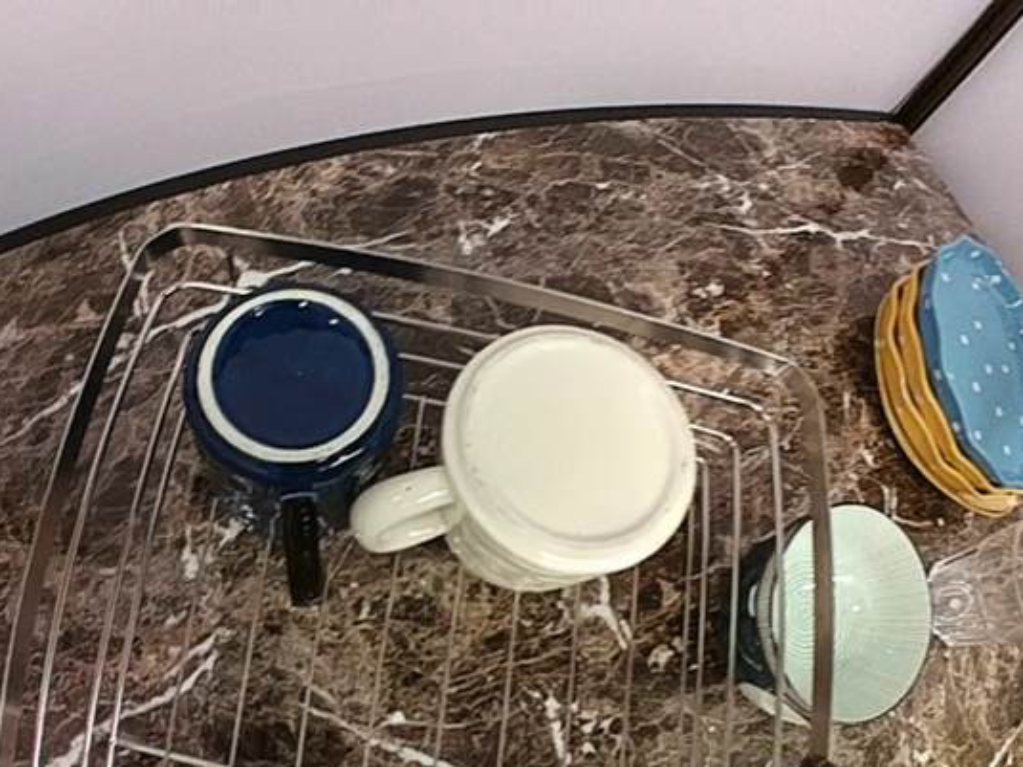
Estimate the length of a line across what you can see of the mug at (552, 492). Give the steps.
Real size ≈ 9.0 cm
Opposite edges: (446, 405), (635, 561)
Size in pixels = √((635 - 446)² + (561 - 405)²) = 245 px
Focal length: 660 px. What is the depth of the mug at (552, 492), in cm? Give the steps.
Distance = focal length × real size / size in pixels = 660 × 9.0 / 245 = 24.2 cm
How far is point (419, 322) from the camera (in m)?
0.37
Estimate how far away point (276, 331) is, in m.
0.23
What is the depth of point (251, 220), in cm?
37.4
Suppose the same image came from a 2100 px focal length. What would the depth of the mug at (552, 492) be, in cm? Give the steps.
Distance = focal length × real size / size in pixels = 2100 × 9.0 / 245 = 77.1 cm
